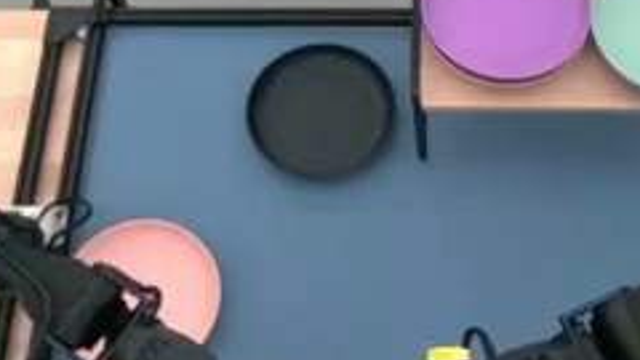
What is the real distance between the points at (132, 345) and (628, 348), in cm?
39.6
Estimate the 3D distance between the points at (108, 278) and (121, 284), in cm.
1.5
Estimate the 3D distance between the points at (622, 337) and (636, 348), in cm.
1.3
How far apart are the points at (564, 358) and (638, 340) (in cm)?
8.2
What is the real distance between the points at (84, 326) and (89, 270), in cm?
4.6
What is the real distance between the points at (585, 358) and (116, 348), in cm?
38.4
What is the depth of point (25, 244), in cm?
70.2
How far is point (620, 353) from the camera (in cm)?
69.9
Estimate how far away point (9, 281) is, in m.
0.694
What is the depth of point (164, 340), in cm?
66.9
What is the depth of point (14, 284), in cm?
69.6
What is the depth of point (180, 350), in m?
0.672
